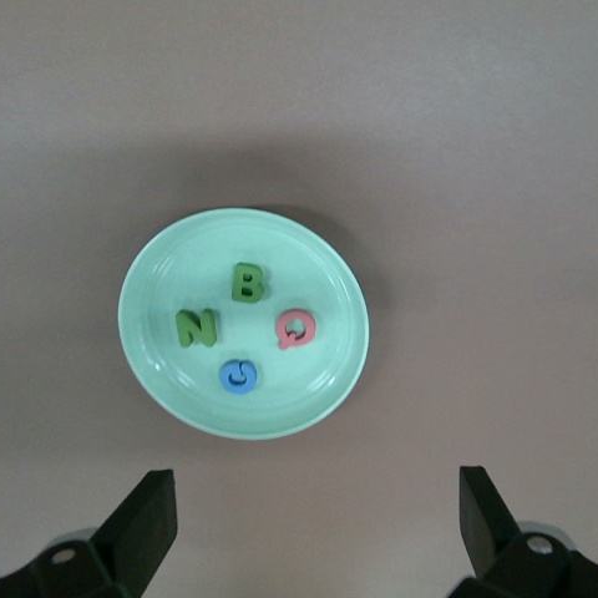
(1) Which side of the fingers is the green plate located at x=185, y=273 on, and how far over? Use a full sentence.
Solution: Laterally, the green plate lies away from the gripper tips by 12.0 cm left.
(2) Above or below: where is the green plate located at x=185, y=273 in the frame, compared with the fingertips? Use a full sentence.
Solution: The green plate located at x=185, y=273 appears above the fingertips in the frame.
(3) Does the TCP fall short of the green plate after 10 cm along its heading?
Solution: yep
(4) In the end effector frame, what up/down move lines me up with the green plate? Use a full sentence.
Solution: The TCP, moving up or down in the tool frame to center on the green plate, needs to go 5.5 cm up.
